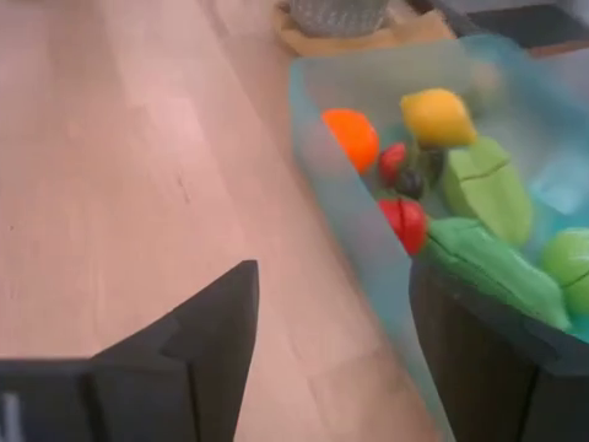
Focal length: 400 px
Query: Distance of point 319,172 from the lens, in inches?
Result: 10.1 in
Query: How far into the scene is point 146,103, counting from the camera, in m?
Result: 0.320 m
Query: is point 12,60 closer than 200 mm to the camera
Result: Nope
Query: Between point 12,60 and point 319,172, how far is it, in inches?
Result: 11.2 in
